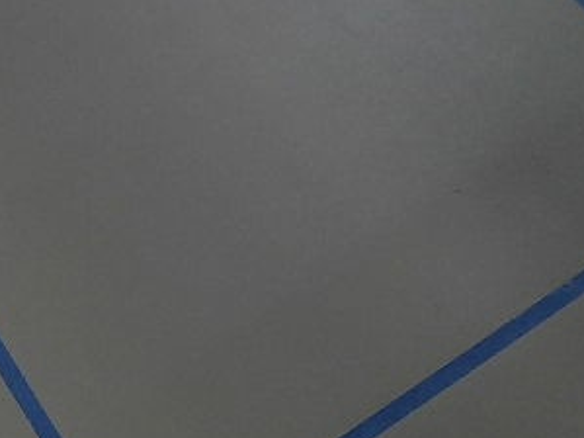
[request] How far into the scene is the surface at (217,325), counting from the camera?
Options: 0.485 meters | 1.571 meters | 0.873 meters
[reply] 0.485 meters
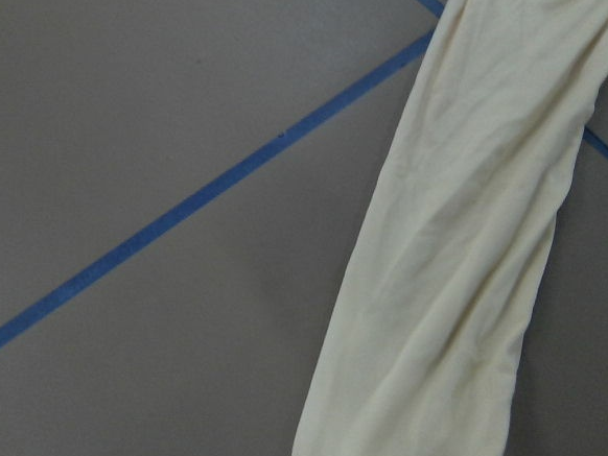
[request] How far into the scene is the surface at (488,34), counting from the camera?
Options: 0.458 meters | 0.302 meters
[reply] 0.302 meters
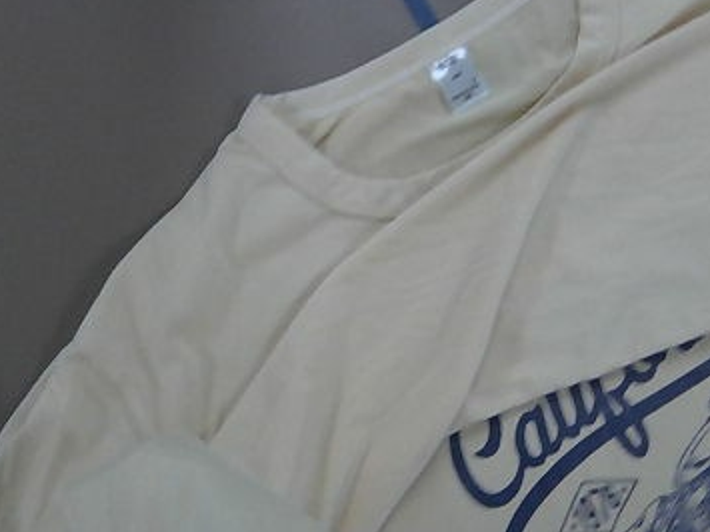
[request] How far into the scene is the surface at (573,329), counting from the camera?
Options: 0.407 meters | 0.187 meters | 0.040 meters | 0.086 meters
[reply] 0.407 meters
